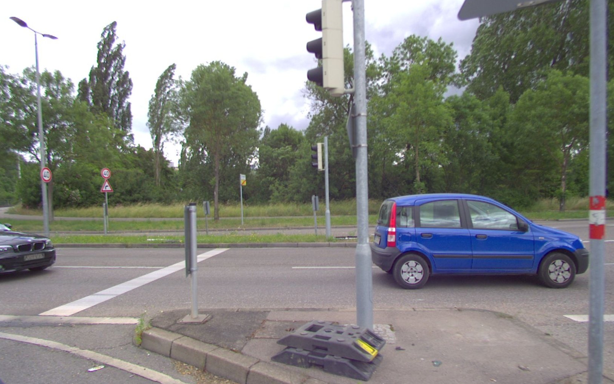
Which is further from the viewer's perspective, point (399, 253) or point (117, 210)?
point (117, 210)

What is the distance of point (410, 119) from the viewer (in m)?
21.7

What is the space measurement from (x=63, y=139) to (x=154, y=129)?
2319cm

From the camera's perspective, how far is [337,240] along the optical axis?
12.3 m

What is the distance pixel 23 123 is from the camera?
21.9 metres

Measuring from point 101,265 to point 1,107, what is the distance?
736 inches

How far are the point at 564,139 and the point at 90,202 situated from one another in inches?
1638

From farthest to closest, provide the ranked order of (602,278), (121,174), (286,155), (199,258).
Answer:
(286,155), (121,174), (199,258), (602,278)

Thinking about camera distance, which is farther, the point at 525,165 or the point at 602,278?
the point at 525,165

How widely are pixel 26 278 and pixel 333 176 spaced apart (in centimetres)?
2808

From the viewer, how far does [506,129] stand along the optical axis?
28.4m

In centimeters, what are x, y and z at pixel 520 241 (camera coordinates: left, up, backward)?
(-336, -76, -603)

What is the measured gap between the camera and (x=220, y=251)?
11.9 m

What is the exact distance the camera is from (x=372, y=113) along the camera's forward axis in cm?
357

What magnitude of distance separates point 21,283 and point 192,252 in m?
4.91

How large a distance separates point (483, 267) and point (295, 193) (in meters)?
28.5

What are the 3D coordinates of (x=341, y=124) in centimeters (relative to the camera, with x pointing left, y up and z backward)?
(-320, 624, -3603)

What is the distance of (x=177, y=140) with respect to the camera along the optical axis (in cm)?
2318

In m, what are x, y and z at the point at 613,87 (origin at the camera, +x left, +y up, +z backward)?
(-1.80, 0.59, -2.28)

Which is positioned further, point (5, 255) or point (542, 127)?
point (542, 127)

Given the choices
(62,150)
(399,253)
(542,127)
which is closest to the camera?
(399,253)

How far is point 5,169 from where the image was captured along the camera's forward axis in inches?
1164

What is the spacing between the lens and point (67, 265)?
9.49 metres
